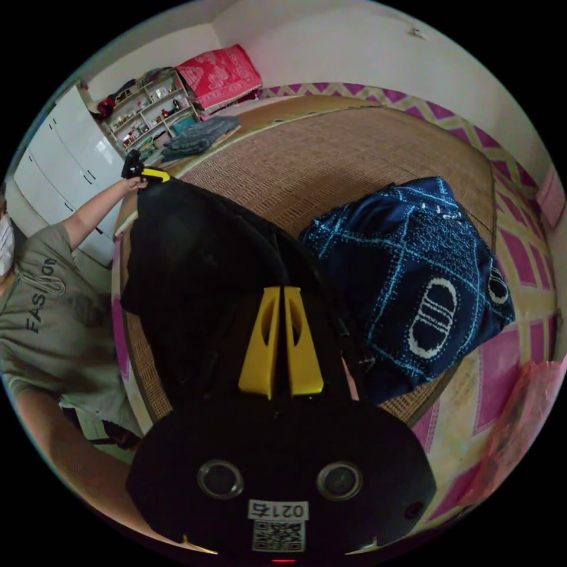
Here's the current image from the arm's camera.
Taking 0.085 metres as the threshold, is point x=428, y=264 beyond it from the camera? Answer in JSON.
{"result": true}
